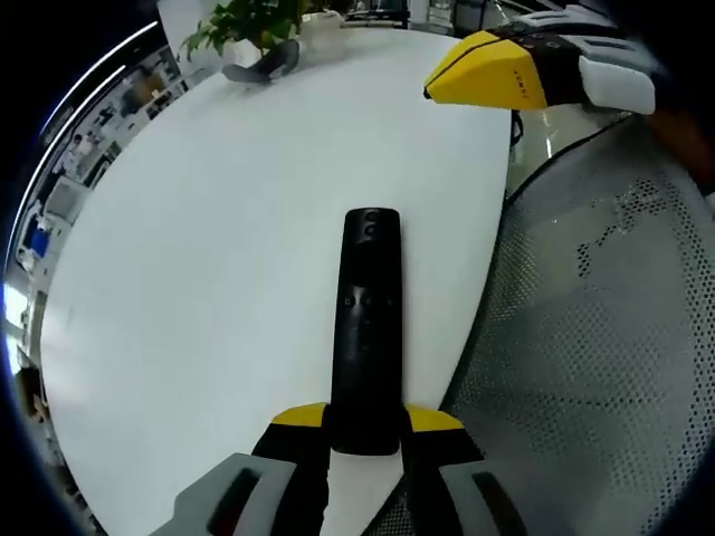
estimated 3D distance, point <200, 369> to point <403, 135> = 0.28 m
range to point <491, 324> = 0.14 m
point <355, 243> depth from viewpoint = 0.13 m
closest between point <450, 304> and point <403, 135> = point <450, 304>
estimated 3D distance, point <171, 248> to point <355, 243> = 0.20 m
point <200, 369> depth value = 0.13 m
